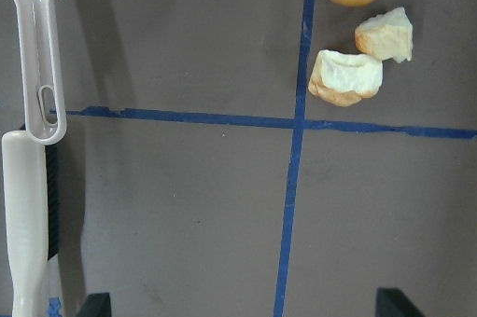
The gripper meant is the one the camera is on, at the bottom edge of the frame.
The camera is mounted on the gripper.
Operator: Find the distance between the handle near 35,4 and the camera. Answer in inches. Reply in plain English.
Robot: The z-distance from the camera to the handle near 35,4 is 13.5 in.
Operator: what's the side-to-side gap from the fingers to the handle near 35,4
Answer in inches. Reply in plain English.
Robot: To be in line with the handle near 35,4, the fingertips should slide 5.9 in left.
Operator: Check the wrist cam and decide if the hand goes up or down to aim at the handle near 35,4. Reply in plain English.
Robot: Aiming the end effector at the handle near 35,4 requires, in the camera image, a move up.
